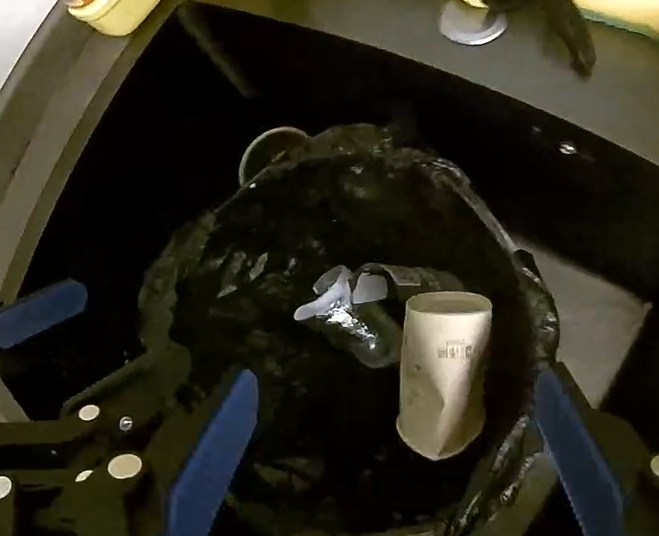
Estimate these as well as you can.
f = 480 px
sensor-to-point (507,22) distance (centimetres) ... 20.6
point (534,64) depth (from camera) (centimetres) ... 19.9
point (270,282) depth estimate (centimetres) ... 37.3
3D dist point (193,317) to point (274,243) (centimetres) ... 8.0
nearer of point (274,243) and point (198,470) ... point (198,470)
